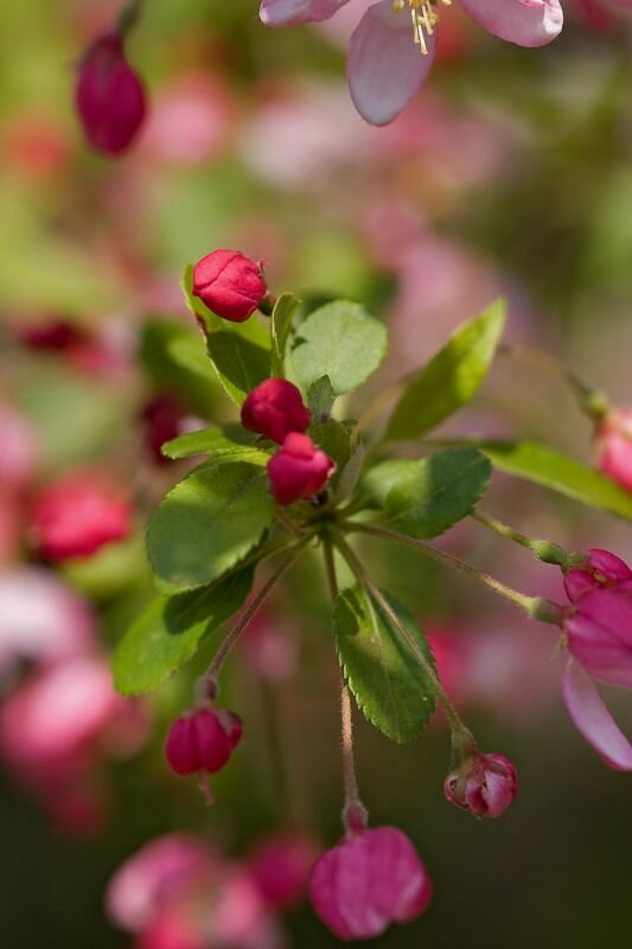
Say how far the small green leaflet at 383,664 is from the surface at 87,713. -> Straight line: 12.8 centimeters.
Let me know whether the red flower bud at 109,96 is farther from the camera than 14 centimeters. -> Yes
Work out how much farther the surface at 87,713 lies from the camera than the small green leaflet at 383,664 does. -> 11.8 centimeters behind.
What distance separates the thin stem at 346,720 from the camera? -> Around 24.7 centimeters.
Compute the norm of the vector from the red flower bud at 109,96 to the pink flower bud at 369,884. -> Straight line: 11.2 centimeters.
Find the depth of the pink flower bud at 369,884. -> I'd estimate 25.2 centimeters.
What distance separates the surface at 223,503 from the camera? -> Close to 24.6 centimeters.
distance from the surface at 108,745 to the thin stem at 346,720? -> Roughly 14.6 centimeters.
